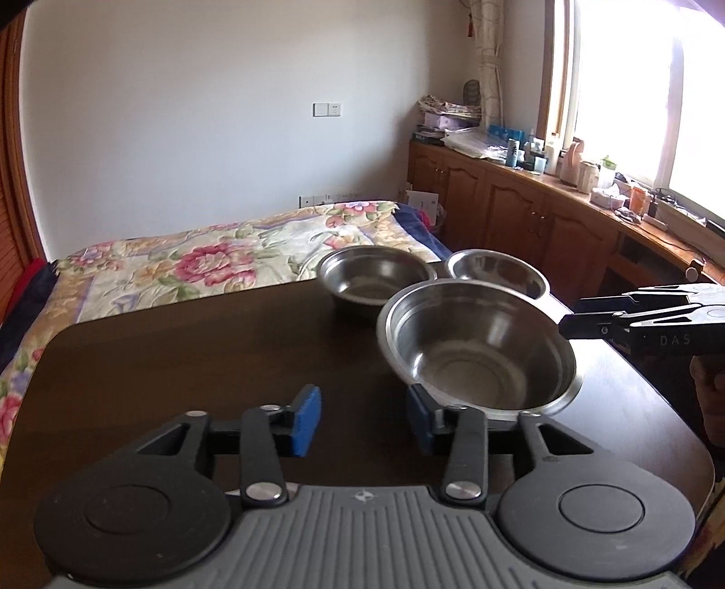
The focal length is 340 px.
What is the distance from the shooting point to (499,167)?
4.731ft

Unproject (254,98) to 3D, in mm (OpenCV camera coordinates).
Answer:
(-633, -1223, 1547)

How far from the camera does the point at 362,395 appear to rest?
10.85 inches

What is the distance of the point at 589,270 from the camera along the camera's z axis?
1117 mm

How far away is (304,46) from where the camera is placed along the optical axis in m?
1.456

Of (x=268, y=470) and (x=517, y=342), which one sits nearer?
(x=268, y=470)

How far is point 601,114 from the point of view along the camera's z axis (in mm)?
1237

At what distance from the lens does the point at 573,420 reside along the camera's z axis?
25.5cm

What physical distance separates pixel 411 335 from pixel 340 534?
254 mm

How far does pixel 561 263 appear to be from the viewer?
1247 mm

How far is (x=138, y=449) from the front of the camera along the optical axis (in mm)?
67

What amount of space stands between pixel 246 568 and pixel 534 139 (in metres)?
1.976

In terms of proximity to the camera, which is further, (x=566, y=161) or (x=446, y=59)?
(x=446, y=59)

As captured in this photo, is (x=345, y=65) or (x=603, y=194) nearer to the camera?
(x=603, y=194)

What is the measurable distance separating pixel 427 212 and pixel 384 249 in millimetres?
1739

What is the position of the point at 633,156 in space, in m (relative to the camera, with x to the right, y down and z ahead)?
(1.342, -0.799, 1.159)

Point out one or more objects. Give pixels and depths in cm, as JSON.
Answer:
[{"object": "dark table", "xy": [204, 345], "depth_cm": 31.1}, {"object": "large steel bowl", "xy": [476, 345], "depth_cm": 31.7}]

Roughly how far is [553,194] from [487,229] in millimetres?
470
